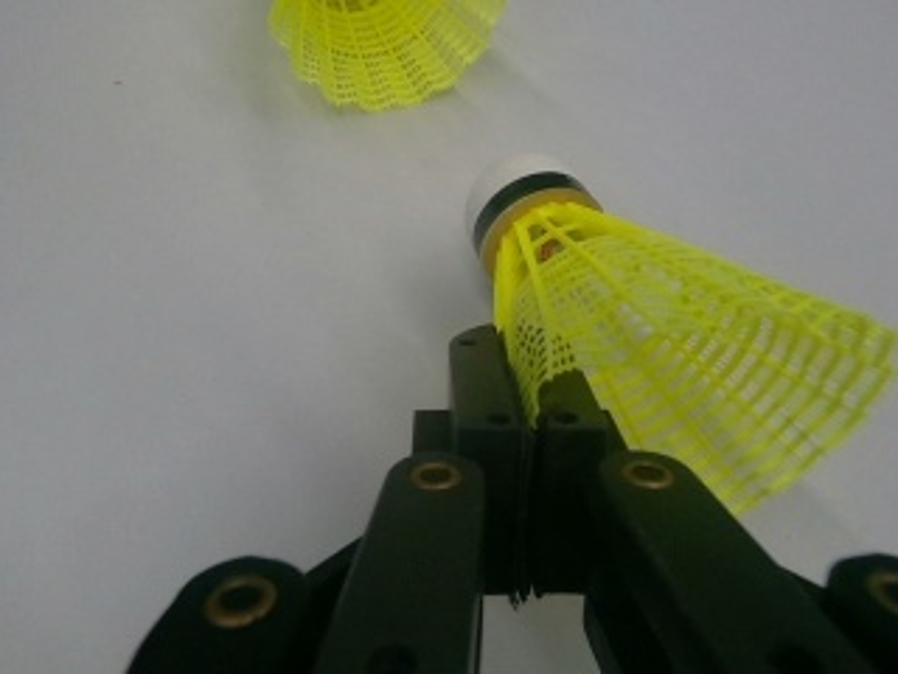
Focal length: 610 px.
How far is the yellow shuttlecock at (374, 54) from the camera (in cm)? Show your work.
Physical size ≈ 5.6 cm
Edges: (290, 54), (478, 54)
Size in pixels = 478 − 290 = 188 px
Distance from the camera = focal length × physical size / size in pixels = 610 × 5.6 / 188 = 18.2 cm
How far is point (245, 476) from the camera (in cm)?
11.9
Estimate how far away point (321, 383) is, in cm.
13.1
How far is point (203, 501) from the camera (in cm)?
11.6
